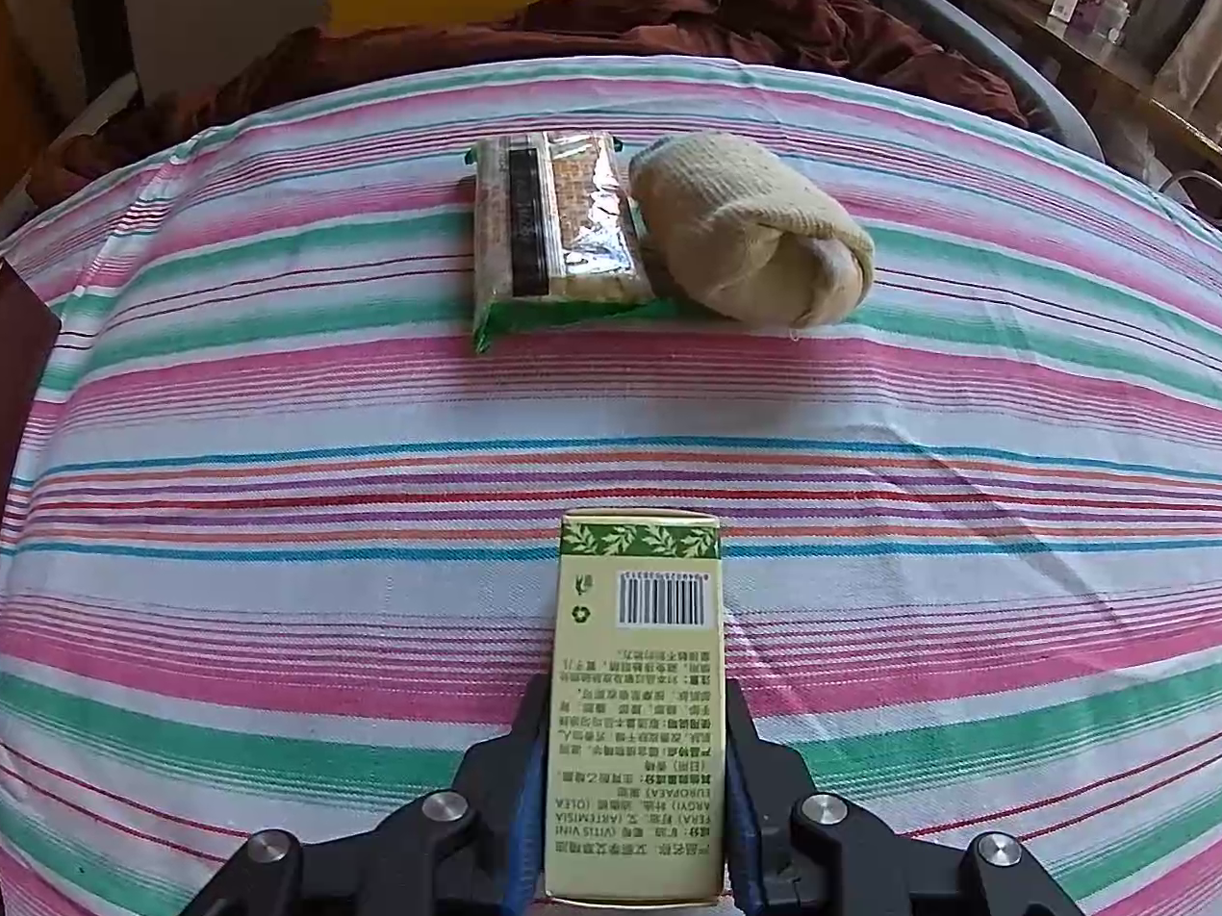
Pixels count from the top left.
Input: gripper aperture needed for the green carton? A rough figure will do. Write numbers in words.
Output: three centimetres
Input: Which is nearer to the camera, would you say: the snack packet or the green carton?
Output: the green carton
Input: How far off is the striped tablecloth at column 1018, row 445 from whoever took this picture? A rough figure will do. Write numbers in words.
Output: sixteen centimetres
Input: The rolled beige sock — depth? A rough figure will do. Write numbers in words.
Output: thirteen centimetres
